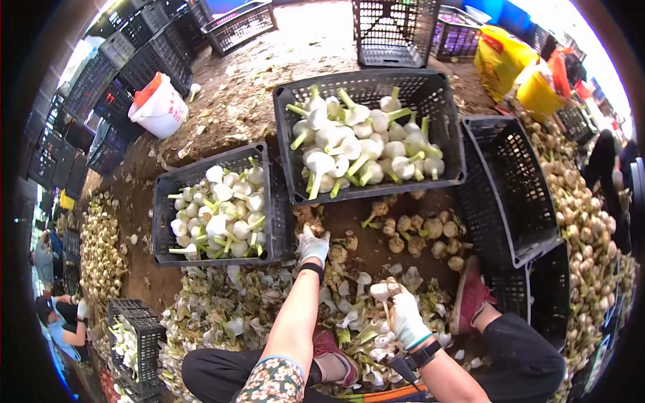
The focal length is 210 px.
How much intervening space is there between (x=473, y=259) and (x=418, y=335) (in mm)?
335

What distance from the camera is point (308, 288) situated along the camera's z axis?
1.356ft

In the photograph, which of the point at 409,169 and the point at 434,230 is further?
the point at 434,230

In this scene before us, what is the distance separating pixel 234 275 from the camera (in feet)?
1.92

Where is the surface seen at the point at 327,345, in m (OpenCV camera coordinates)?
(-0.009, 0.373, 0.485)

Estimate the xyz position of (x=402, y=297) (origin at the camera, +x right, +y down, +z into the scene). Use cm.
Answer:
(14.5, 17.6, 37.8)

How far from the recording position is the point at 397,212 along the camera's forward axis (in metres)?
0.87

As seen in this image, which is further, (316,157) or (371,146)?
(371,146)

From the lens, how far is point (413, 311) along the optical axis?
35.9cm

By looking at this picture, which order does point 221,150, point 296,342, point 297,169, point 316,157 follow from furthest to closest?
point 221,150 > point 297,169 > point 316,157 > point 296,342

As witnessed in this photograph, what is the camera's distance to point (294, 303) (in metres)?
0.37

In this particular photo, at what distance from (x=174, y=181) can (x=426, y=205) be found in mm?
859

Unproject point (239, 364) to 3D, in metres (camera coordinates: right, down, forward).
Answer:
(-0.151, 0.254, 0.247)

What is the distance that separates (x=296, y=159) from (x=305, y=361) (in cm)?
48.3

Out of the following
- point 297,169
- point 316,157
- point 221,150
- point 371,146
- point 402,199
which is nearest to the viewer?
point 316,157

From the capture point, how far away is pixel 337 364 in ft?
1.45

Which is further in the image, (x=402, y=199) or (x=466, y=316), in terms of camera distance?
(x=402, y=199)

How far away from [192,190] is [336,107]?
0.52 metres

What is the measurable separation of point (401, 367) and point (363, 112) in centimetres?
60.2

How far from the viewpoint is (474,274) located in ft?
1.61

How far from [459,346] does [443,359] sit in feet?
1.46

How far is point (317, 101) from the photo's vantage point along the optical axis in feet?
1.58

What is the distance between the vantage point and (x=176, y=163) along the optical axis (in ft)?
2.17
